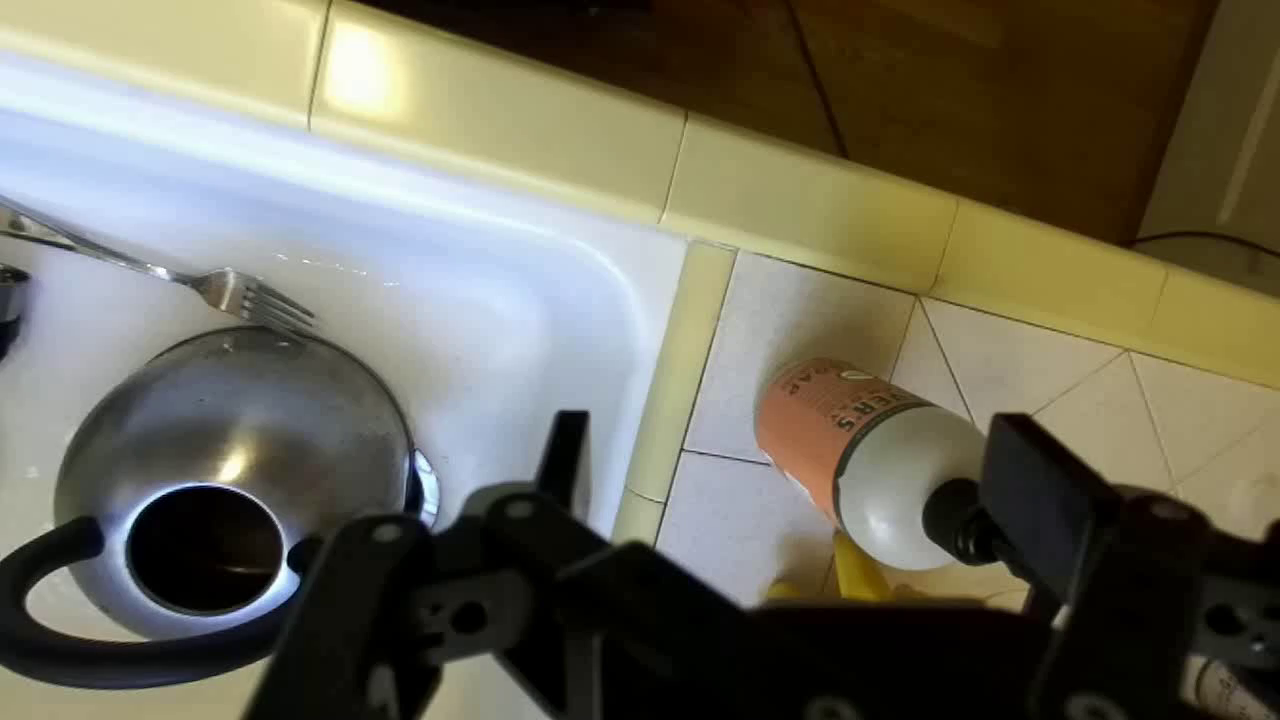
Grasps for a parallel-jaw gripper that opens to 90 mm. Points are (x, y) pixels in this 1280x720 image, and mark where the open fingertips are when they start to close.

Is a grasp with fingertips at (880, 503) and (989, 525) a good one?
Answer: Yes

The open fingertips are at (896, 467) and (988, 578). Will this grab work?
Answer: Yes

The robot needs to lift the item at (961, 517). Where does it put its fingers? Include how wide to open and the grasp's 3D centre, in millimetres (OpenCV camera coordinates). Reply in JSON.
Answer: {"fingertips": [[871, 563], [1015, 461]], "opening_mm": 70, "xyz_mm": [119, 60, 292]}

